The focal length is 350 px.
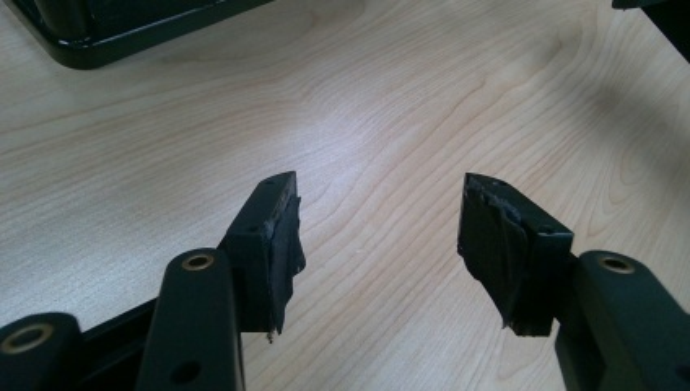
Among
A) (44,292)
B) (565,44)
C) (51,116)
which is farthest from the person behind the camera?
(565,44)

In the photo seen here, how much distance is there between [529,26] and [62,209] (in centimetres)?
36.3

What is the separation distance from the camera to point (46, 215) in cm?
13.1

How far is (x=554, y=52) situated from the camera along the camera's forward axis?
1.028 feet

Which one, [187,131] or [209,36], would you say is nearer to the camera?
[187,131]

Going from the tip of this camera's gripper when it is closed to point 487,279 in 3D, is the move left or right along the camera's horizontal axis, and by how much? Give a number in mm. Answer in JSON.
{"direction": "right", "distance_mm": 24}

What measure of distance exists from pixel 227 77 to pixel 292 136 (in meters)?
0.04

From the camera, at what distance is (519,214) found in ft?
0.24

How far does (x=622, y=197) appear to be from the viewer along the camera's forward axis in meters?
0.27

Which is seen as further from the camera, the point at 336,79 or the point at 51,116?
the point at 336,79

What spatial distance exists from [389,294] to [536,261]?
0.11 meters

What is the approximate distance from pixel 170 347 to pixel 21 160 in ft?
0.44

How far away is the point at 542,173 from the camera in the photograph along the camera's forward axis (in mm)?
247

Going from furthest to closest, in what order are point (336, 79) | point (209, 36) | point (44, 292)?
1. point (336, 79)
2. point (209, 36)
3. point (44, 292)

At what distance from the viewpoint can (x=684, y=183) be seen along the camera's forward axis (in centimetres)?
31.5

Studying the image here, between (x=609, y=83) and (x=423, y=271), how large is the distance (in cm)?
29.5

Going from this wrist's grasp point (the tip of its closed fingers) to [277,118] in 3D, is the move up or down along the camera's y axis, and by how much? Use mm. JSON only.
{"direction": "up", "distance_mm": 42}

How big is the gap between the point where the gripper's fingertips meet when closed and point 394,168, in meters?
0.09

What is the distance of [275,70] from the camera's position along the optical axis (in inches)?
7.63

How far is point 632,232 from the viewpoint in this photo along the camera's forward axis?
0.26 metres

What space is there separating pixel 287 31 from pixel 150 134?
10.0 centimetres

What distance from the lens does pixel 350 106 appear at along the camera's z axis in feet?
0.67

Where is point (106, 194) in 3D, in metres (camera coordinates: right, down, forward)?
(-0.096, 0.000, 0.141)

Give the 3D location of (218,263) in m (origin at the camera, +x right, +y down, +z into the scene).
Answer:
(-0.025, 0.013, 0.070)

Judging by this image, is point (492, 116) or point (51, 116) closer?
point (51, 116)

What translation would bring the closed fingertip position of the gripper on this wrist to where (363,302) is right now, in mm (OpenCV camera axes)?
(-1, 48, 53)

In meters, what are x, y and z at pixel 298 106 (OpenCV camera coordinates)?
(-0.025, -0.048, 0.191)
